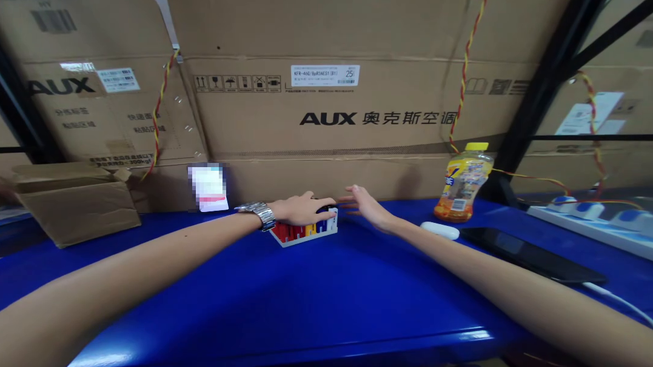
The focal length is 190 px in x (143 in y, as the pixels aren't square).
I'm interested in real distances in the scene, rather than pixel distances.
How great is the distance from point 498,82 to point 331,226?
1.919ft

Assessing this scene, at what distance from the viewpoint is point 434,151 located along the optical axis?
1.872 feet

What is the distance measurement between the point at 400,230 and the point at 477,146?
27.9cm

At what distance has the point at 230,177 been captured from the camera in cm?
46.3

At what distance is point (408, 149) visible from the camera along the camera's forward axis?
548mm

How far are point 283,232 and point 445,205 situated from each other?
37.2 centimetres

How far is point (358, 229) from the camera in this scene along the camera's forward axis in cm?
40.9

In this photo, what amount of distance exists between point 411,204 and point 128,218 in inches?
28.08

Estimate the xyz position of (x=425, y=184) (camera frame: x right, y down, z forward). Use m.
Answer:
(0.281, 0.008, 0.613)

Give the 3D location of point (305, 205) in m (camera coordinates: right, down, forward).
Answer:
(-0.036, 0.048, 0.294)

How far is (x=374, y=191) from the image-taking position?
57.2 centimetres

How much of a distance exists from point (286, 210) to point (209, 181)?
11.92 inches

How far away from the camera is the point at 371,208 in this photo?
336mm

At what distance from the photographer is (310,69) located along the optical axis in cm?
41.1

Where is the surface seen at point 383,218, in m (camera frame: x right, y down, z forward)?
(0.090, 0.078, 0.327)

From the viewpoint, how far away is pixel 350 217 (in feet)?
1.478

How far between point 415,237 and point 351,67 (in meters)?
0.453

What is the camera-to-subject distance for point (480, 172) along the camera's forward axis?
42.3cm
